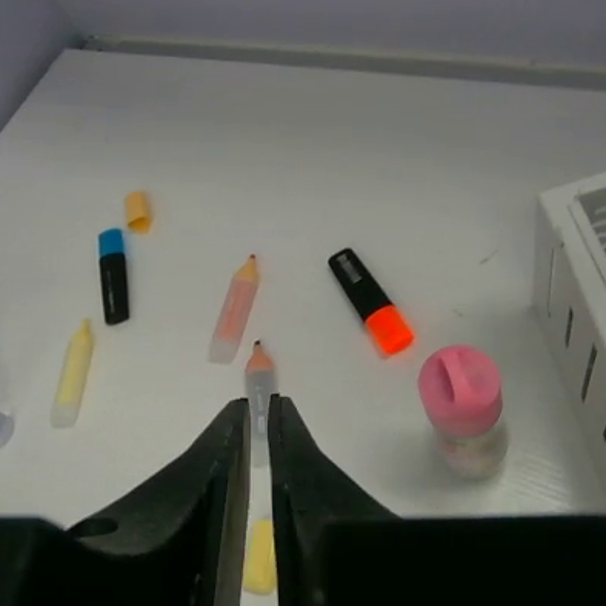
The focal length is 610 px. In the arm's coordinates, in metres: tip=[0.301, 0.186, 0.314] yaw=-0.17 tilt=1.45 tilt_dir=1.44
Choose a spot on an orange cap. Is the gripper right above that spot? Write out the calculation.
Orange cap: pixel (389, 328)
Where the gripper would land: (416, 598)
Error right in the image ≈ 0.007 m, ignoring height (the point only appears left of the landing spot because of the viewpoint)
Error up in the image ≈ 0.186 m
Image right, in the arm's axes = (cos(yaw), sin(yaw)) = (cos(-0.17), sin(-0.17)) = (0.986, -0.169)
Image up, in the arm's axes = (-sin(yaw), cos(yaw)) = (0.169, 0.986)
Move = error right · image right + error up · image up = 0.007 · (0.986, -0.169) + 0.186 · (0.169, 0.986) = (0.038, 0.182) m
Goal = tip + move = (0.301, 0.186) + (0.038, 0.182) = (0.339, 0.368) m
Length of the move = √(0.038² + 0.182²) = 0.186 m
Lined up (within 0.02 m)? 0.186 ≥ 0.02, so no
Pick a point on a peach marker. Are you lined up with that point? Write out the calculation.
Peach marker: pixel (236, 311)
Where the gripper would land: (416, 598)
Error right in the image ≈ -0.118 m
Error up in the image ≈ 0.229 m
Image right, in the arm's axes = (cos(yaw), sin(yaw)) = (cos(-0.17), sin(-0.17)) = (0.986, -0.169)
Image up, in the arm's axes = (-sin(yaw), cos(yaw)) = (0.169, 0.986)
Move = error right · image right + error up · image up = -0.118 · (0.986, -0.169) + 0.229 · (0.169, 0.986) = (-0.078, 0.246) m
Goal = tip + move = (0.301, 0.186) + (-0.078, 0.246) = (0.223, 0.432) m
Length of the move = √((-0.078)² + 0.246²) = 0.258 m
Lined up (within 0.02 m)? 0.258 ≥ 0.02, so no
